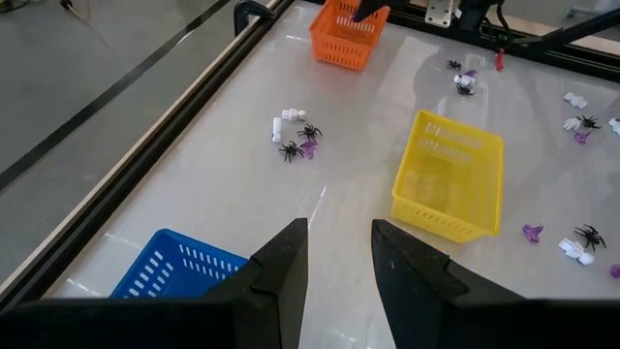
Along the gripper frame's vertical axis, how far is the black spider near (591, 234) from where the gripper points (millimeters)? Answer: down by 143
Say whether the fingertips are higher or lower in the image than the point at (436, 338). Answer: higher
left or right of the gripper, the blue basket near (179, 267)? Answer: left
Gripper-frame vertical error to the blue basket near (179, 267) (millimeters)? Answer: down by 133
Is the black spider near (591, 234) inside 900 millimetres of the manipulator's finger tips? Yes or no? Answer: yes
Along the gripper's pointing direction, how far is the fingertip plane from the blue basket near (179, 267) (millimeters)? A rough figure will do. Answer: 163
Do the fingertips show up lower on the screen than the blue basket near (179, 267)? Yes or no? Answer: no
